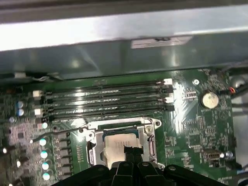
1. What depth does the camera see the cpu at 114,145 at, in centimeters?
18.4
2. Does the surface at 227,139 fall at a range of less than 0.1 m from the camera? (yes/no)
No.
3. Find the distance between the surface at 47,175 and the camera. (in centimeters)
18.2
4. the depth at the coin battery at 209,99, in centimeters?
18.8
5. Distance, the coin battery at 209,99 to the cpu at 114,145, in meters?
0.129
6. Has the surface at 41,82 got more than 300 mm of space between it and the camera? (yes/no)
No.
